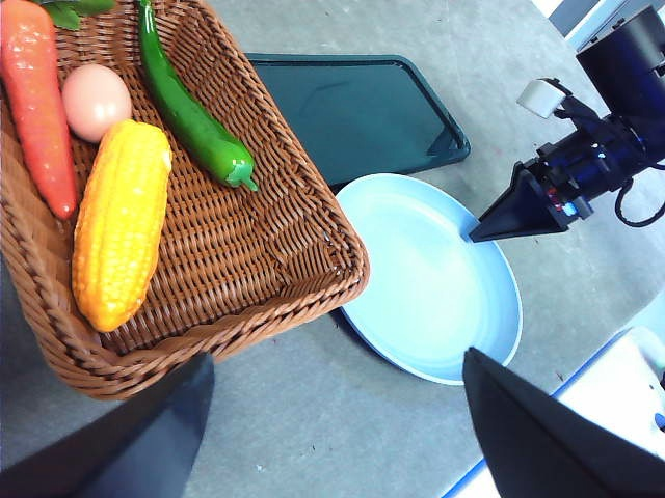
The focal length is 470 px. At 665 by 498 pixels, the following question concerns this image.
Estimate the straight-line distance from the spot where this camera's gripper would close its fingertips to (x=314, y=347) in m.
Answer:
0.23

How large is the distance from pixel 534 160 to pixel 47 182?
0.38m

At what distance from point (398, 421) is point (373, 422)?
0.069ft

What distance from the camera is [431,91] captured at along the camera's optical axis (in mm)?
589

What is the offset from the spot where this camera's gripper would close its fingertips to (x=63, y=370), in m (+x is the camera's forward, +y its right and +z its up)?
(0.089, -0.125, -0.025)

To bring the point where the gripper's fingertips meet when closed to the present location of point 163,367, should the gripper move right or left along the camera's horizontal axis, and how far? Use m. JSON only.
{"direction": "left", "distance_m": 0.086}

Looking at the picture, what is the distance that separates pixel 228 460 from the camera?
280 millimetres

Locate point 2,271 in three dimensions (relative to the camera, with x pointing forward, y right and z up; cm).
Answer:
(27.5, -19.6, -1.3)

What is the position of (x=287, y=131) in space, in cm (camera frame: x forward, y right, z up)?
(35.6, -4.0, 9.0)

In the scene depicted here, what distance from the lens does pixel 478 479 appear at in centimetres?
34.9

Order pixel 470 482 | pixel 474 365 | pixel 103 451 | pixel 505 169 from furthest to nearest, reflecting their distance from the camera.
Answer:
pixel 505 169
pixel 470 482
pixel 474 365
pixel 103 451

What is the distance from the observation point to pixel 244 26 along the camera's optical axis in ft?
1.63

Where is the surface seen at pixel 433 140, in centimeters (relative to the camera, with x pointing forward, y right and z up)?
(54.5, 10.8, 12.6)

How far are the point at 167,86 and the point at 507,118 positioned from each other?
473mm

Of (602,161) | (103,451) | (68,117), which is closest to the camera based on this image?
(103,451)

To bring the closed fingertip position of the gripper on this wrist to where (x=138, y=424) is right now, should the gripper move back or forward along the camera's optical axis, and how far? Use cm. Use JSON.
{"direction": "back", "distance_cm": 3.8}

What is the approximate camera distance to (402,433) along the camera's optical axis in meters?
0.34

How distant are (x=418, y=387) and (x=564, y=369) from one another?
0.17 meters

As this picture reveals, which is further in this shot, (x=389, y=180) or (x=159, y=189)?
(x=389, y=180)

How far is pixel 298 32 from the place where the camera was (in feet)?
1.76

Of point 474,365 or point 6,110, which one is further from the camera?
point 6,110

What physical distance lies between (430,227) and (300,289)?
0.19 metres

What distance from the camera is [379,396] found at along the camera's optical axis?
347 millimetres

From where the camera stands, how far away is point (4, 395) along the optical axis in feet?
0.81

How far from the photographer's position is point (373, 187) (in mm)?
437

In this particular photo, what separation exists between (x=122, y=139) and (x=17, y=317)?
0.12 m

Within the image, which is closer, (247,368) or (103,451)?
(103,451)
